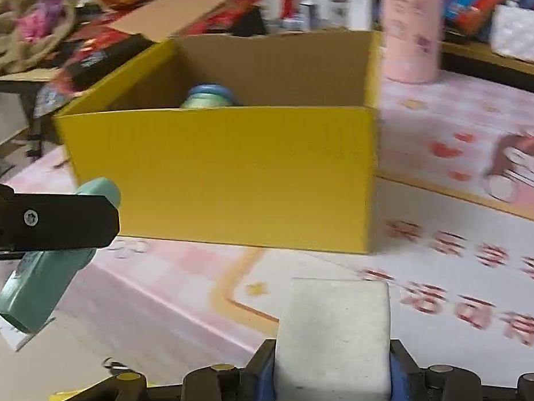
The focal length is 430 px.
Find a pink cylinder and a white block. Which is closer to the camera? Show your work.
Pink cylinder: pixel (411, 29), depth ≈ 56.7 cm
White block: pixel (333, 354), depth ≈ 12.0 cm
Depths: 12.0 < 56.7
Closer to the camera: white block
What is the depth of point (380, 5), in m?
0.708
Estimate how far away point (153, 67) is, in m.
0.410
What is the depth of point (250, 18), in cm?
78.9
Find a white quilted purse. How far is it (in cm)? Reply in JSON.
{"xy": [531, 32], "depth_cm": 59.4}
